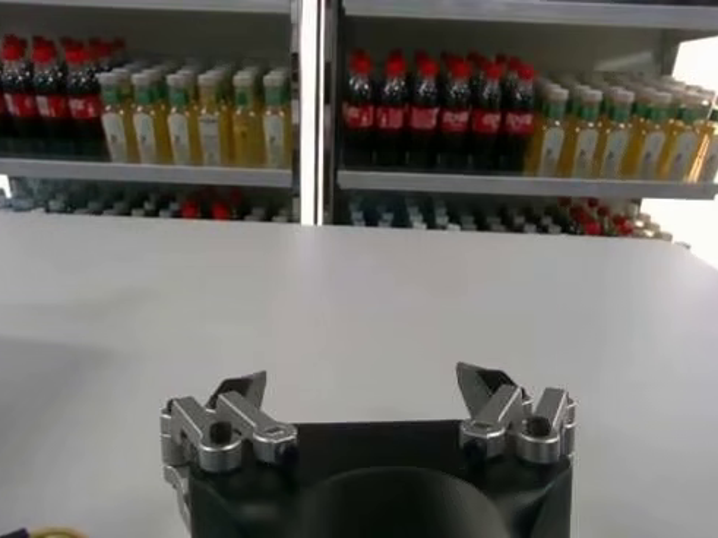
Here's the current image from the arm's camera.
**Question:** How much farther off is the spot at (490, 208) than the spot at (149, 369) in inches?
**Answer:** by 40.6 inches

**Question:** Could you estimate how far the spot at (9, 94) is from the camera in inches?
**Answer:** The spot at (9, 94) sits about 41.6 inches away.

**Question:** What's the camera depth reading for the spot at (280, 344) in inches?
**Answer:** 14.8 inches or so.

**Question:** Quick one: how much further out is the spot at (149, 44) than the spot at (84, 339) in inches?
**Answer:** That's about 37.4 inches.

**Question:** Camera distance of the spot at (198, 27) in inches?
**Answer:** About 51.3 inches from the camera.

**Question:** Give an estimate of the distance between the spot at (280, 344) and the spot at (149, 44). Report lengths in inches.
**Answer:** roughly 49.9 inches

